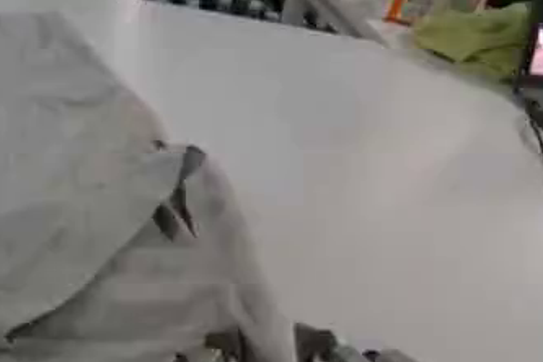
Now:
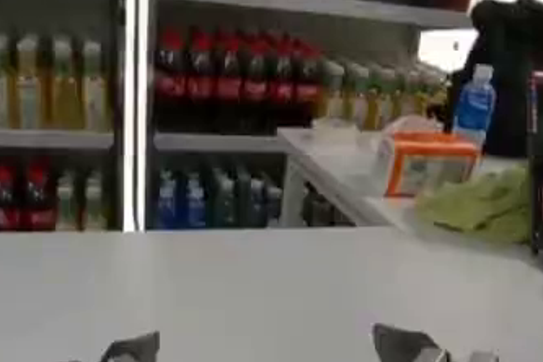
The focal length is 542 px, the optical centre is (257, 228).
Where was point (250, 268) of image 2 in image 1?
[244, 48]
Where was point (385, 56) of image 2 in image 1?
out of view
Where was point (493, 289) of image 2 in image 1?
[468, 109]
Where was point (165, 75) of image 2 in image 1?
out of view
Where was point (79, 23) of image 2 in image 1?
out of view
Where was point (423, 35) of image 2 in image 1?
out of view
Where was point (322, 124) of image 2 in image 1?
out of view
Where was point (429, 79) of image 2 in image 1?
out of view
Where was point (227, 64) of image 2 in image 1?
out of view
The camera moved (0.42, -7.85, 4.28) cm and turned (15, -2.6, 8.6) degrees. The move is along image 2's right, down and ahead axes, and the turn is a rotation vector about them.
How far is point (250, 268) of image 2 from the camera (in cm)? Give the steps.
Match in image 1: (244, 48)
Lens distortion: small
With the camera's turn undone = (244, 48) rotated by (-15, 2.6, -8.6) degrees = (254, 198)
Shift in y = 198 - 268 = -70 px
Pixels from centre = 198 - 228 = -30 px
Depth = (focal length × move down - pixels from centre × move ahead) / shift = (542 × (-7.85) - (-30) × 4.28) / (-70) = (-4254.7 - (-128.4)) / (-70) = -4126.3 / (-70) = 58.9 cm
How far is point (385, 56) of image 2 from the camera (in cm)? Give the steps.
Match in image 1: out of view, so can't triangulate
Depth by eye ≈ 177.7 cm
